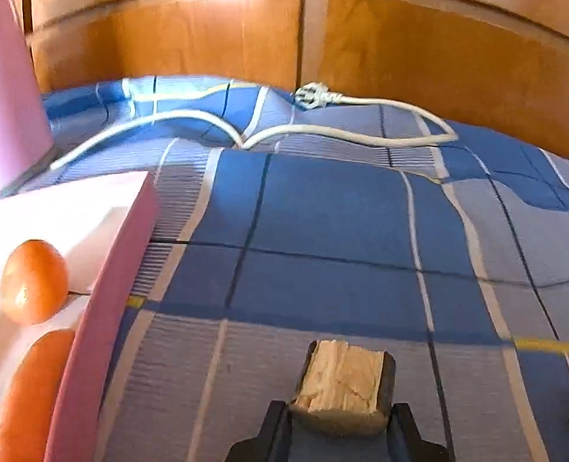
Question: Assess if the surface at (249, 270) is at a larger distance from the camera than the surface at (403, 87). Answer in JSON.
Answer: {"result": false}

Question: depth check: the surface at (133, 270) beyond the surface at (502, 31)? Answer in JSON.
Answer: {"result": false}

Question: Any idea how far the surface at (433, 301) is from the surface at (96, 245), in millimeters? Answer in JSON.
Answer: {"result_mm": 189}

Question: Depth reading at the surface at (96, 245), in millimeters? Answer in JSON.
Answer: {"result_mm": 190}

